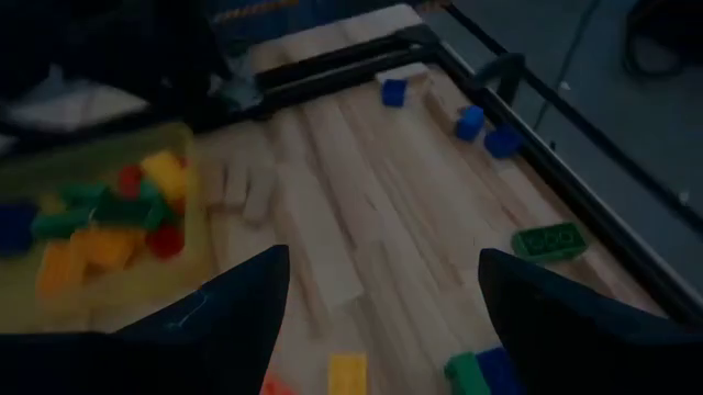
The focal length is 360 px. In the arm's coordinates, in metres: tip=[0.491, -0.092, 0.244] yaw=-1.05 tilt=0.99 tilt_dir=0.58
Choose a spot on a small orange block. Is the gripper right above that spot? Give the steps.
Small orange block: at (62, 269)
Where the gripper would land: (395, 388)
Error right in the picture: about -0.316 m
Error up in the picture: about 0.098 m
Picture right, in the arm's axes = (cos(yaw), sin(yaw)) = (cos(-1.05), sin(-1.05)) = (0.498, -0.867)
Picture up, in the arm's axes = (-sin(yaw), cos(yaw)) = (0.867, 0.498)
Move = error right * picture right + error up * picture up = -0.316 * (0.498, -0.867) + 0.098 * (0.867, 0.498) = (-0.072, 0.323) m
Goal = tip + move = (0.491, -0.092) + (-0.072, 0.323) = (0.419, 0.231) m
Distance to move = sqrt((-0.072)^2 + 0.323^2) = 0.331 m
Lined up (within 0.02 m)? 0.331 >= 0.02, so no
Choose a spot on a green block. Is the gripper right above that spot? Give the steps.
Green block: at (553, 243)
Where the gripper would land: (395, 388)
Error right in the picture: about 0.168 m
Error up in the picture: about 0.127 m
Picture right, in the arm's axes = (cos(yaw), sin(yaw)) = (cos(-1.05), sin(-1.05)) = (0.498, -0.867)
Picture up, in the arm's axes = (-sin(yaw), cos(yaw)) = (0.867, 0.498)
Move = error right * picture right + error up * picture up = 0.168 * (0.498, -0.867) + 0.127 * (0.867, 0.498) = (0.194, -0.082) m
Goal = tip + move = (0.491, -0.092) + (0.194, -0.082) = (0.685, -0.174) m
Distance to move = sqrt(0.194^2 + (-0.082)^2) = 0.211 m
Lined up (within 0.02 m)? 0.211 >= 0.02, so no
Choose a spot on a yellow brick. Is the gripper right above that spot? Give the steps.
Yellow brick: at (162, 169)
Where the gripper would land: (395, 388)
Error right in the picture: about -0.250 m
Error up in the picture: about 0.217 m
Picture right, in the arm's axes = (cos(yaw), sin(yaw)) = (cos(-1.05), sin(-1.05)) = (0.498, -0.867)
Picture up, in the arm's axes = (-sin(yaw), cos(yaw)) = (0.867, 0.498)
Move = error right * picture right + error up * picture up = -0.250 * (0.498, -0.867) + 0.217 * (0.867, 0.498) = (0.064, 0.325) m
Goal = tip + move = (0.491, -0.092) + (0.064, 0.325) = (0.555, 0.233) m
Distance to move = sqrt(0.064^2 + 0.325^2) = 0.331 m
Lined up (within 0.02 m)? 0.331 >= 0.02, so no
